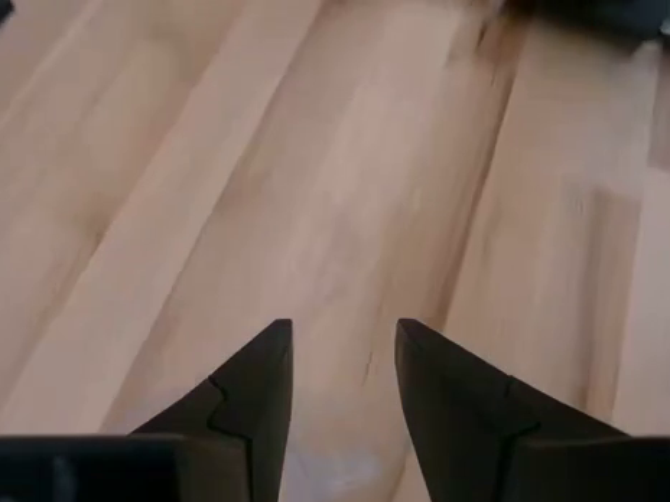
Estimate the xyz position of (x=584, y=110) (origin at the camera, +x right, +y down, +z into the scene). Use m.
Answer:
(0.157, -0.089, 0.305)

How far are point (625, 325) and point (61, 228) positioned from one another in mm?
302

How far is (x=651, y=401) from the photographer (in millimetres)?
243

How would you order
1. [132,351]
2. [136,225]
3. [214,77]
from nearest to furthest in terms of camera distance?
1. [132,351]
2. [136,225]
3. [214,77]

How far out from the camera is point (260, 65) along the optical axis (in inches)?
11.29

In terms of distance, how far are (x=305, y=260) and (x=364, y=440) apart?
0.09 metres

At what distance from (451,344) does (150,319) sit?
0.17 metres

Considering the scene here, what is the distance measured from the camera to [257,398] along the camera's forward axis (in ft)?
0.22

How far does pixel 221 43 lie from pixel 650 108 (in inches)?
10.93

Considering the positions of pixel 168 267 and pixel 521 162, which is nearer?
pixel 168 267

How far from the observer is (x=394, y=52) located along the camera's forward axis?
11.94 inches

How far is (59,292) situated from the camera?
0.22 metres

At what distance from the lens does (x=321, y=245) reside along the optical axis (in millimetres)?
250

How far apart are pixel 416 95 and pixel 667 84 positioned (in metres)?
0.17

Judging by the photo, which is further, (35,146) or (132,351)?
(35,146)

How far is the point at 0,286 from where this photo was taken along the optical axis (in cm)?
22.1

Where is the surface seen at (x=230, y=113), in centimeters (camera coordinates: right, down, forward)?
(-6.2, -8.1, 27.2)

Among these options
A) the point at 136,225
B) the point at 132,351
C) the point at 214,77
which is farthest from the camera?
the point at 214,77

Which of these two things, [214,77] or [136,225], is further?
[214,77]

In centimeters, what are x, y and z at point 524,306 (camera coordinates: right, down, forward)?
(10.0, 2.9, 25.3)

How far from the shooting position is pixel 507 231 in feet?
0.88

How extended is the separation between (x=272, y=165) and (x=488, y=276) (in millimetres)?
134

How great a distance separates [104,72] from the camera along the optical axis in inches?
10.68
